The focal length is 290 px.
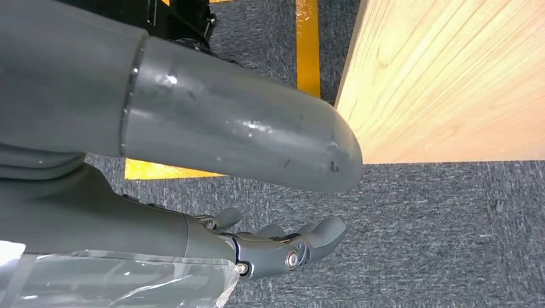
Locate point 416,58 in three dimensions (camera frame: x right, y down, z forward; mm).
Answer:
(118, -78, 235)

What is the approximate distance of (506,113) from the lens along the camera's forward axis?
368 mm

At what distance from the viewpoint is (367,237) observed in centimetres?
69.1

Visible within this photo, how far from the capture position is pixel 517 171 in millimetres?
680

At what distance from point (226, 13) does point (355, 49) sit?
2.523ft

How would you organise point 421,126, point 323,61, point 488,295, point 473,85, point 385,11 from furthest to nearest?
point 323,61, point 488,295, point 421,126, point 473,85, point 385,11

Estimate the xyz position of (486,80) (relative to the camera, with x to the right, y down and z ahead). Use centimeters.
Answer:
(20.8, -7.0, 27.7)

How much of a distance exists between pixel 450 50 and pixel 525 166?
2.168 ft

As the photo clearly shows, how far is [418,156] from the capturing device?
635 millimetres

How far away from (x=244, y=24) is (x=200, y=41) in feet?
1.808

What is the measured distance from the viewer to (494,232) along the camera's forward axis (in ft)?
2.158

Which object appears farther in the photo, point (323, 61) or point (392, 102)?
point (323, 61)

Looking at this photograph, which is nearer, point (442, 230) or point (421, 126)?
point (421, 126)

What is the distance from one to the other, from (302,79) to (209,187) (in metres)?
0.390

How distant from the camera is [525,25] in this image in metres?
0.198

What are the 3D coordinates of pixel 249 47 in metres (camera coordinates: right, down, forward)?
(-0.067, -0.310, 0.843)

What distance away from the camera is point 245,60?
83.6 centimetres

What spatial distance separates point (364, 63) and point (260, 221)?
0.555m

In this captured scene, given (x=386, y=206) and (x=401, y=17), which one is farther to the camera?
(x=386, y=206)

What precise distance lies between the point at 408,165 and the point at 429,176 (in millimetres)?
55

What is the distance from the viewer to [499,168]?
68.6 cm

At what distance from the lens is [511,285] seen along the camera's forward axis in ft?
2.071

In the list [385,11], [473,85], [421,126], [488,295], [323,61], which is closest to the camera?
[385,11]
